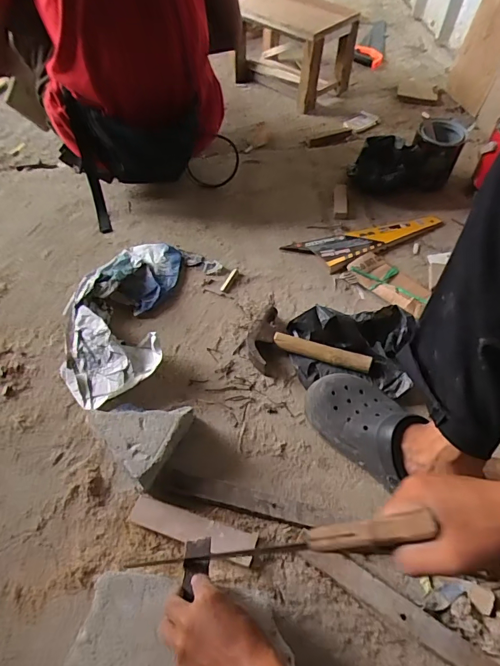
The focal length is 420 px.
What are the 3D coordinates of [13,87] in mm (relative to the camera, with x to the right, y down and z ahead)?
(-560, -584, 1001)

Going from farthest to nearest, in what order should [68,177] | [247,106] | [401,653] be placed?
[247,106], [68,177], [401,653]

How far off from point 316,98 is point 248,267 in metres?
0.742

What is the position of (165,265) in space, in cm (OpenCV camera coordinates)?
(-17.1, -13.6, 84.6)

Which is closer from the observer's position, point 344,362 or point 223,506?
point 223,506

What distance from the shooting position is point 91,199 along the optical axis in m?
0.977

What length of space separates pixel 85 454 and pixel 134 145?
588mm

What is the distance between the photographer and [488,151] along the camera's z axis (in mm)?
921

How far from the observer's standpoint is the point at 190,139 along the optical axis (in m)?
0.887

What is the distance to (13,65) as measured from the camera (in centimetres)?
89.5

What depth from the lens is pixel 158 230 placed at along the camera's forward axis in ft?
2.994

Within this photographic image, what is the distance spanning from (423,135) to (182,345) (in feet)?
2.320

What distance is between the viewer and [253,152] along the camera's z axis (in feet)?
3.682

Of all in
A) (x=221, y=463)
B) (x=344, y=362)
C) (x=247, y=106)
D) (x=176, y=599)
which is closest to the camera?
(x=176, y=599)

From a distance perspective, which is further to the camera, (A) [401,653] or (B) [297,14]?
(B) [297,14]

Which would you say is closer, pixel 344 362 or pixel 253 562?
pixel 253 562

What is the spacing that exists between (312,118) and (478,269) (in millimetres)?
999

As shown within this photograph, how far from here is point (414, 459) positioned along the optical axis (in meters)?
0.545

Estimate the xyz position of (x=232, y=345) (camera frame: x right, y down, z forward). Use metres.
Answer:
(-0.031, 0.023, 0.762)

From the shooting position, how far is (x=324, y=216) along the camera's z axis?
0.951 meters

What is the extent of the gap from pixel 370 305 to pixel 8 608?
71.9 cm

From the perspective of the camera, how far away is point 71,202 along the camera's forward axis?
96.6cm

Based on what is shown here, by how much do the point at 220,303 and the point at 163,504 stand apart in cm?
37.5
